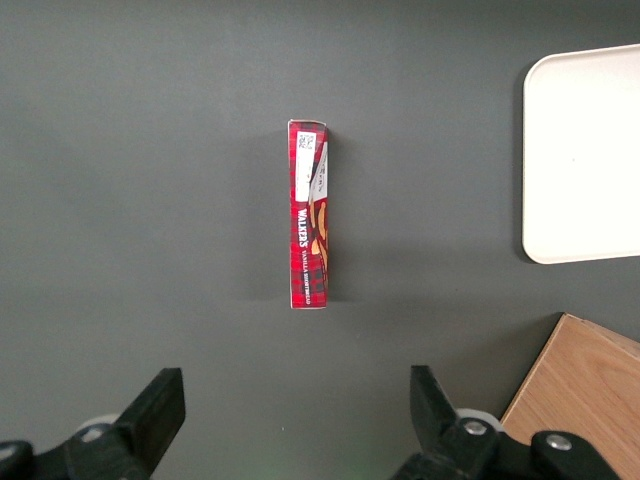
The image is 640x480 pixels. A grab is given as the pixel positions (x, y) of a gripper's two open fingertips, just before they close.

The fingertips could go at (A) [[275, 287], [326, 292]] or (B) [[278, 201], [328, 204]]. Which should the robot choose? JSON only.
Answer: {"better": "B", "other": "off_balance"}

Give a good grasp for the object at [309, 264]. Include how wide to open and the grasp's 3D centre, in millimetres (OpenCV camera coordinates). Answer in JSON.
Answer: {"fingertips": [[283, 216], [324, 216]], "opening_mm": 48, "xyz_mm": [-22, -33, 454]}

